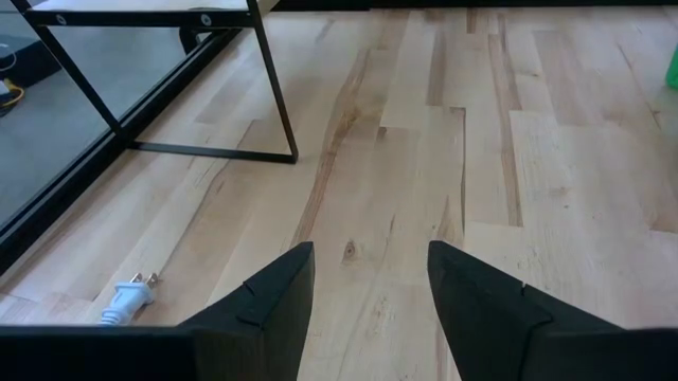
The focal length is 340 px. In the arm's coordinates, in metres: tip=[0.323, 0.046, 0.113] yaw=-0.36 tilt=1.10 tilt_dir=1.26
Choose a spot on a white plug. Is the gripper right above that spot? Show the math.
White plug: pixel (135, 294)
Where the gripper would land: (381, 372)
Error right in the image ≈ -0.165 m
Error up in the image ≈ 0.048 m
Image right, in the arm's axes = (cos(yaw), sin(yaw)) = (cos(-0.36), sin(-0.36)) = (0.936, -0.352)
Image up, in the arm's axes = (-sin(yaw), cos(yaw)) = (0.352, 0.936)
Move = error right × image right + error up × image up = -0.165 × (0.936, -0.352) + 0.048 × (0.352, 0.936) = (-0.138, 0.103) m
Target = tip + move = (0.323, 0.046) + (-0.138, 0.103) = (0.185, 0.149) m
Distance to move = √((-0.138)² + 0.103²) = 0.172 m
Lined up (within 0.02 m)? 0.172 ≥ 0.02, so no
